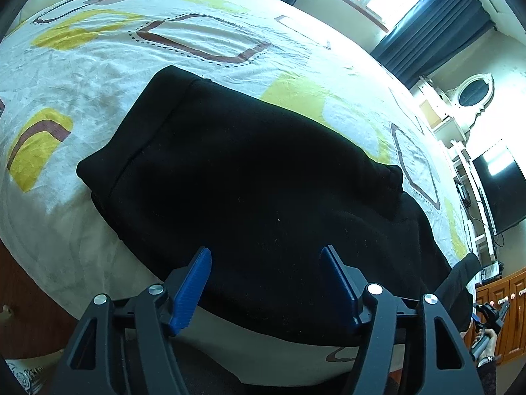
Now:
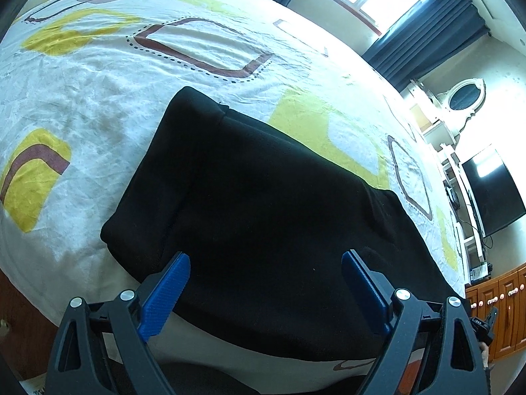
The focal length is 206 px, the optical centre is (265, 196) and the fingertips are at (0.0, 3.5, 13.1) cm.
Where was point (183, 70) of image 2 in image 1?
[179, 57]
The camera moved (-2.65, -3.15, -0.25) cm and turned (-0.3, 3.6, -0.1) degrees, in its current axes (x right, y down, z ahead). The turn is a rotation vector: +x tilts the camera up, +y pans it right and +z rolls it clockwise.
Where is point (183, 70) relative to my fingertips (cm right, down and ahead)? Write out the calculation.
In image 1: (179, 57)
Lens distortion: too large to triangulate
Depth: about 21.2 cm
Right of the camera: about -10.5 cm
Down from the camera: about -16.1 cm
From the fingertips = (right, down, depth) - fingertips = (-10.5, -16.1, 21.2) - (0.0, 3.5, 13.1) = (-10.5, -19.6, 8.1) cm
Between the fingers? no
